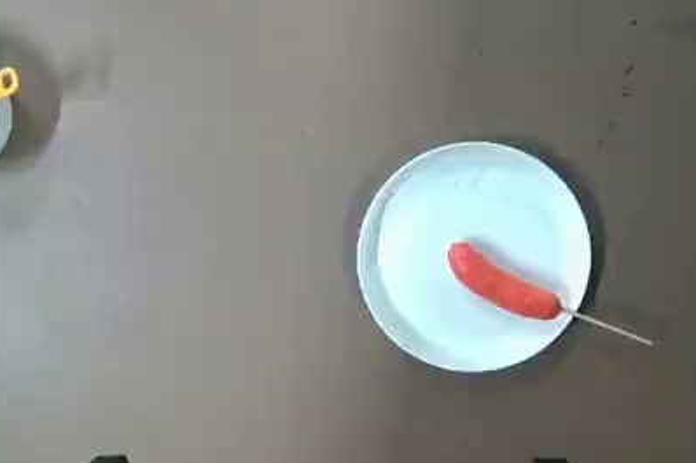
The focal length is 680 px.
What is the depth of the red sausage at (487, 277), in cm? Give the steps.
True size ≈ 9.6 cm
Edges: (448, 254), (555, 317)
Apparent size = sqrt((555 - 448)^2 + (317 - 254)^2) = 124 px
Depth = focal length * true size / apparent size = 680 * 9.6 / 124 = 52.6 cm
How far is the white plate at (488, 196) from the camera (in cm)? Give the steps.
True size ≈ 18.5 cm
Edges: (357, 256), (590, 256)
Apparent size = 590 - 357 = 233 px
Depth = focal length * true size / apparent size = 680 * 18.5 / 233 = 54.0 cm
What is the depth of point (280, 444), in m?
0.574
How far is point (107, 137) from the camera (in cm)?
55.2
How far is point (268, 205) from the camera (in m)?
0.553
